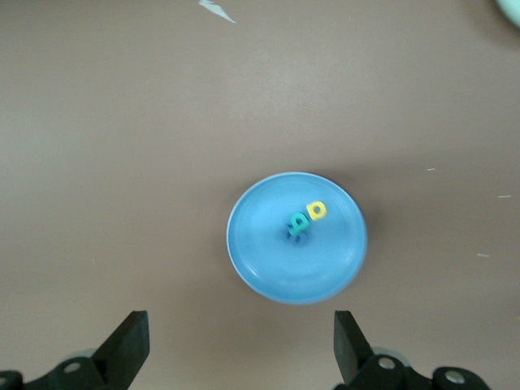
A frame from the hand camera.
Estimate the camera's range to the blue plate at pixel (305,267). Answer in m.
0.473
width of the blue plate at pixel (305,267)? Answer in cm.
19.7
